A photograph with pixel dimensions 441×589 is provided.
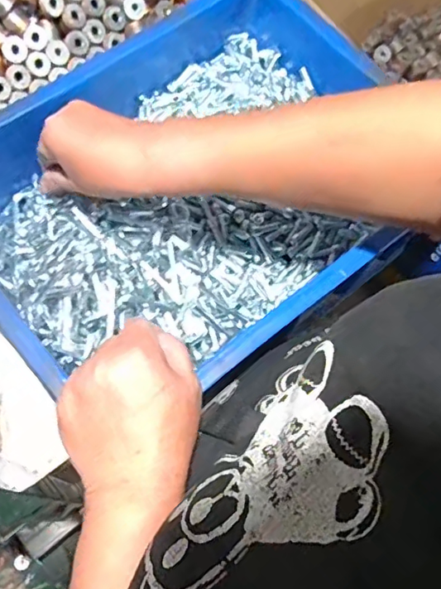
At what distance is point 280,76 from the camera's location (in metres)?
0.55

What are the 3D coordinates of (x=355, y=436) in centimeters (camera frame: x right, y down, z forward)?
(5.4, 5.7, 20.8)

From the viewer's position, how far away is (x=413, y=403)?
20.2 cm

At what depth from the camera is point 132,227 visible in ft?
1.56

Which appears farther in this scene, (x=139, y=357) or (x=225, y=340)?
(x=225, y=340)

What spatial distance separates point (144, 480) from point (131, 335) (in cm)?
8.8

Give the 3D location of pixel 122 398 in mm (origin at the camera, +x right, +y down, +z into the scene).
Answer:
(-59, 63, 302)

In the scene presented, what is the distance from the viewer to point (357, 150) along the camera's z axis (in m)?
0.34

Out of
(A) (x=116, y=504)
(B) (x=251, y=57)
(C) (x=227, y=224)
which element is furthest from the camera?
(B) (x=251, y=57)

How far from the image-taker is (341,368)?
0.768 ft

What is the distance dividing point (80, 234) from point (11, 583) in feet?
3.51

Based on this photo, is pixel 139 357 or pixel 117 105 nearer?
pixel 139 357

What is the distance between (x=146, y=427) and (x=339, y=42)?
1.329 feet

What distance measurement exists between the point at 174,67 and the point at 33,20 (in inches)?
5.77

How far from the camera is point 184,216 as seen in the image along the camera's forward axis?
19.64 inches

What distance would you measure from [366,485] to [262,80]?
1.516 ft

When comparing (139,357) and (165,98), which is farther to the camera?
(165,98)

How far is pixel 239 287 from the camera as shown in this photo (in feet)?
1.60

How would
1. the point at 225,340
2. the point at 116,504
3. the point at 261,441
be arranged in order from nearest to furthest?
the point at 261,441 → the point at 116,504 → the point at 225,340

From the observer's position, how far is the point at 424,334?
8.62 inches

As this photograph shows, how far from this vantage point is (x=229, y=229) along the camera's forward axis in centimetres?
50.8

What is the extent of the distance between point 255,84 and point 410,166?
0.883ft

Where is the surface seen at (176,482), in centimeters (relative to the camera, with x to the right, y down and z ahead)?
(-2.7, 11.4, 30.2)
